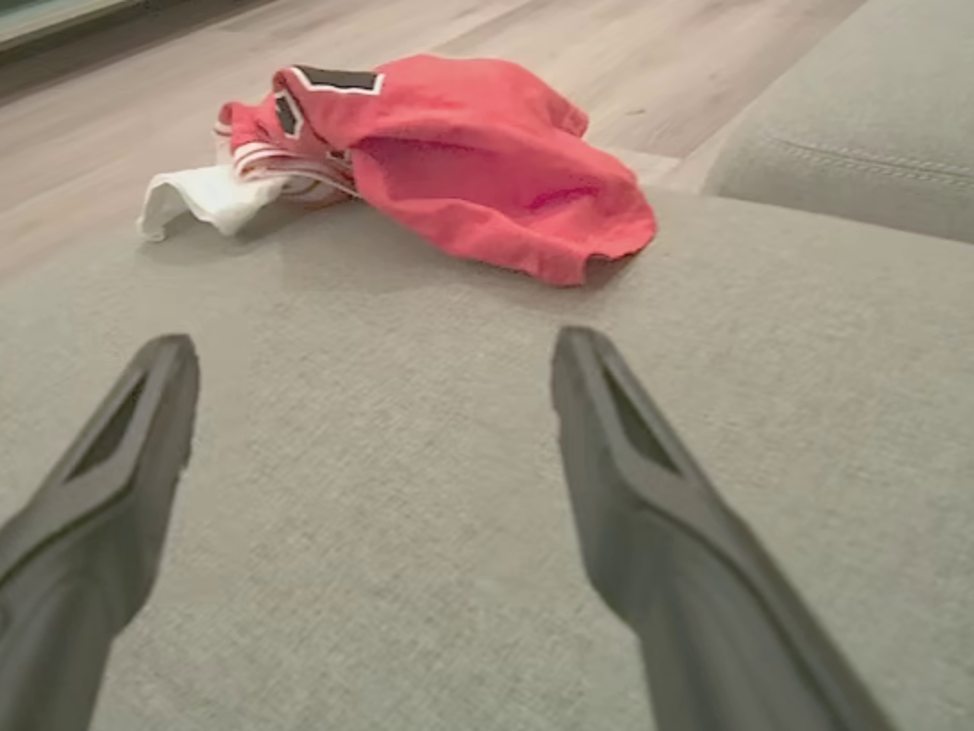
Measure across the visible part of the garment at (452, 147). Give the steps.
True size ≈ 18.2 cm
Edges: (273, 79), (654, 224)
Apparent size = √((654 − 273)² + (224 − 79)²) = 408 px
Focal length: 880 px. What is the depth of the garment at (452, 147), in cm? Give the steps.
Depth = focal length × true size ÷ apparent size = 880 × 18.2 ÷ 408 = 39.3 cm
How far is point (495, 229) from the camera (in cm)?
35.5
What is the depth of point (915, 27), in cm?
61.3
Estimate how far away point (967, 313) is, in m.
0.305
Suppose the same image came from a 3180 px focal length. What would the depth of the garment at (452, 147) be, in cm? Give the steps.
Depth = focal length × true size ÷ apparent size = 3180 × 18.2 ÷ 408 = 141.9 cm
